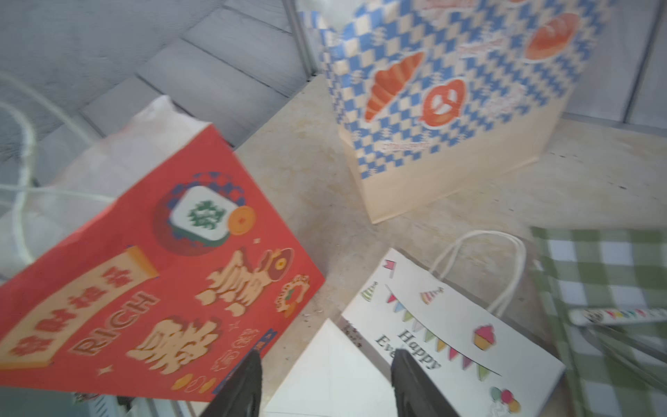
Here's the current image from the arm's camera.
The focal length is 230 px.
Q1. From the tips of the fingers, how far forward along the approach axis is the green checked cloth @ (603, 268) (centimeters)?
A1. 14.8 centimeters

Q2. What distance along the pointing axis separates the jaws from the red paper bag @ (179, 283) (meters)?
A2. 0.084 meters

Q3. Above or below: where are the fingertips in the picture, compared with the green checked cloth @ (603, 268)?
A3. Below

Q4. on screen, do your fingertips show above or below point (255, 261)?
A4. Below

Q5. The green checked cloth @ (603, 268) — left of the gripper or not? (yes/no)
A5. No

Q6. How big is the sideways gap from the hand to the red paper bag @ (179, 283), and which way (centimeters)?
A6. 12.2 centimeters left

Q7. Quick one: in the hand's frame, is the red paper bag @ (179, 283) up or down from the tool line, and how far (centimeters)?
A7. 3.6 centimeters down

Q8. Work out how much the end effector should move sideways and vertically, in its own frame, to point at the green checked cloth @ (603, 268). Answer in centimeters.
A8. 29.9 centimeters right, 6.8 centimeters down

